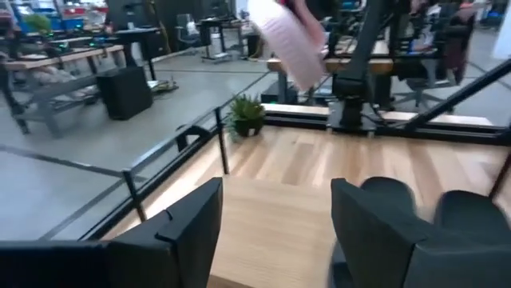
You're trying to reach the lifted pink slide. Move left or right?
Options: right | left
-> right
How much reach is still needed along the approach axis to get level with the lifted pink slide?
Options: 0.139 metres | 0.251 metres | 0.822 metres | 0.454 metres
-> 0.139 metres
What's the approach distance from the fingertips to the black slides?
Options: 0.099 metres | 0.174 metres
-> 0.174 metres
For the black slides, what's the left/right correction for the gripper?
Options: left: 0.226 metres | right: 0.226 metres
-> right: 0.226 metres
